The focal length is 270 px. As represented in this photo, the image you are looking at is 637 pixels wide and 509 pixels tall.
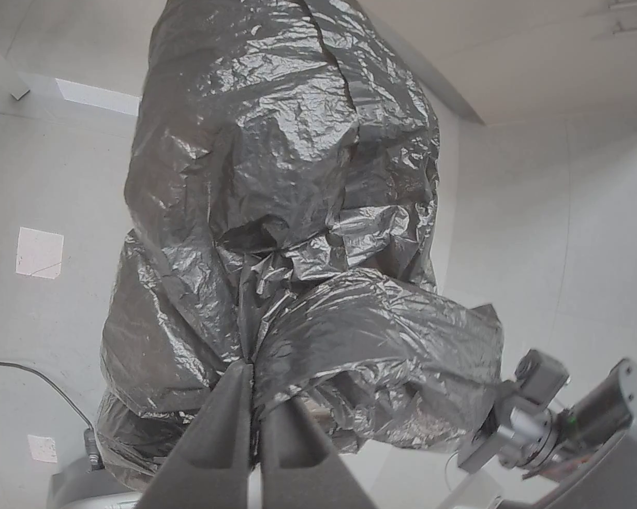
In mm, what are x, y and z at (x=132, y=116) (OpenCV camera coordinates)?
(-277, -213, 310)

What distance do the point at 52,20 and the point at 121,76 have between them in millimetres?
171

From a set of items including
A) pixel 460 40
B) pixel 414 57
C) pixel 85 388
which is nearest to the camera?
pixel 85 388

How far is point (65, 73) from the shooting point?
22.5cm

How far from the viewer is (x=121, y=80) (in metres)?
0.286

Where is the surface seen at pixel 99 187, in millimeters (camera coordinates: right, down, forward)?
(-317, -95, 298)

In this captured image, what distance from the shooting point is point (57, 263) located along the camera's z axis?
0.271 m

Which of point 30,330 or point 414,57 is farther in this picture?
point 414,57

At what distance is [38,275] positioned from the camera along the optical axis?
0.834 ft

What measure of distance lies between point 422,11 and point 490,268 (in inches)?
29.92

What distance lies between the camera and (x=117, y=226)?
0.324 m

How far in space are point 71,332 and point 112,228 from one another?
183mm

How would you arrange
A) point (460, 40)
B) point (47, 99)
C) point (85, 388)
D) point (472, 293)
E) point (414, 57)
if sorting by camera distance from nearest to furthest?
point (47, 99)
point (85, 388)
point (460, 40)
point (414, 57)
point (472, 293)

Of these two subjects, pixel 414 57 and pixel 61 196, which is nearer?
pixel 61 196

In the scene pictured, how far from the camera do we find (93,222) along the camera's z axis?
300 millimetres

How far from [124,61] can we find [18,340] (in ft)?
1.596

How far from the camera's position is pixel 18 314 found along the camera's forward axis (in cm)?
23.6

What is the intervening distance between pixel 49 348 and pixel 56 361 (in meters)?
0.024

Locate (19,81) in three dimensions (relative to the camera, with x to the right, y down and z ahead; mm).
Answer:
(-420, -250, 178)

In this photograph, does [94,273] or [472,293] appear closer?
[94,273]

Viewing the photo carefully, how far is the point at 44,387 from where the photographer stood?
0.265 m

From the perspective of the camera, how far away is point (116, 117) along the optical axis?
29.4 cm

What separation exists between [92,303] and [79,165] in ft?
0.706
